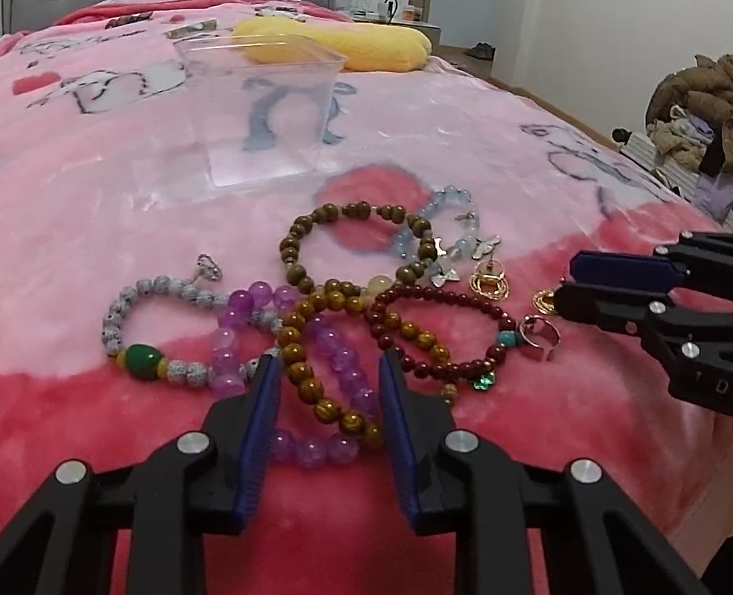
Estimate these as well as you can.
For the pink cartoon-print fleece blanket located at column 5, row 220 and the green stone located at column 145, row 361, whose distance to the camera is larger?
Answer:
pink cartoon-print fleece blanket
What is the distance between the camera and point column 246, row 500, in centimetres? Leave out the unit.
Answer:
6.6
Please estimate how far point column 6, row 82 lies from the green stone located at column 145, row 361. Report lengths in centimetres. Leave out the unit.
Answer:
68.4
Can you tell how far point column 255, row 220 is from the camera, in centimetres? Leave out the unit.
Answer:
19.6
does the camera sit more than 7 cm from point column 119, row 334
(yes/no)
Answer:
Yes.
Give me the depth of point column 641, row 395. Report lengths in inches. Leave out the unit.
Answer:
5.4
